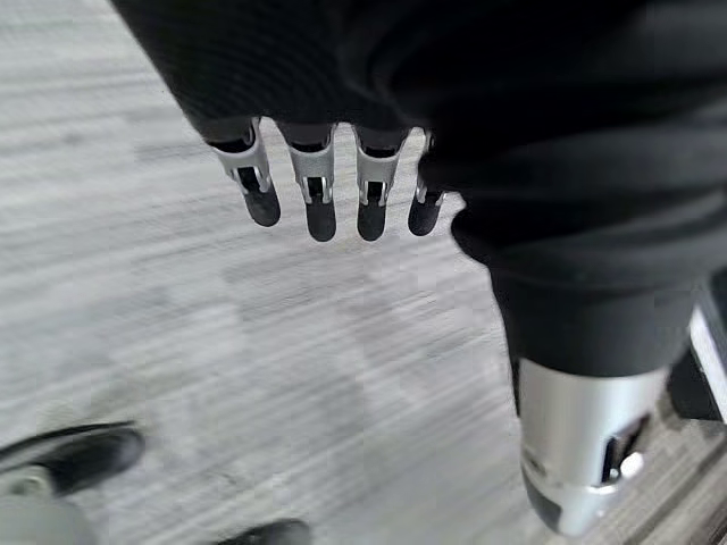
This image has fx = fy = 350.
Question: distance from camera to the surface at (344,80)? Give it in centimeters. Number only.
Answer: 6.6

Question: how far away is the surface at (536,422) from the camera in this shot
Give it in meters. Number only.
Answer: 0.078

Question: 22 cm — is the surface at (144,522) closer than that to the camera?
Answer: Nope

